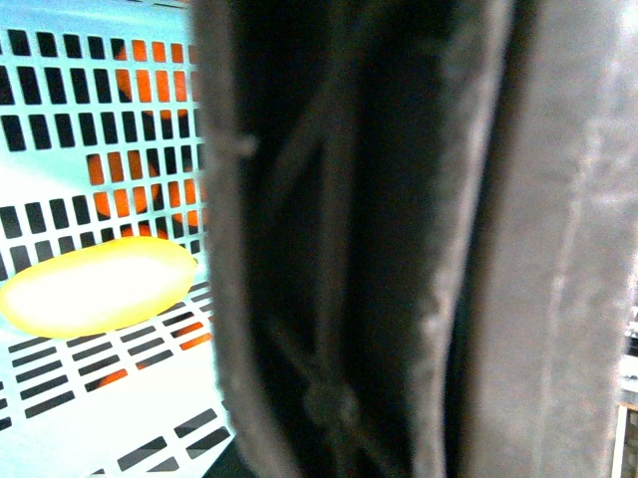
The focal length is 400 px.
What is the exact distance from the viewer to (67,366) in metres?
0.236

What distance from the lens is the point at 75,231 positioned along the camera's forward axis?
0.878ft

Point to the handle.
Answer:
(339, 249)
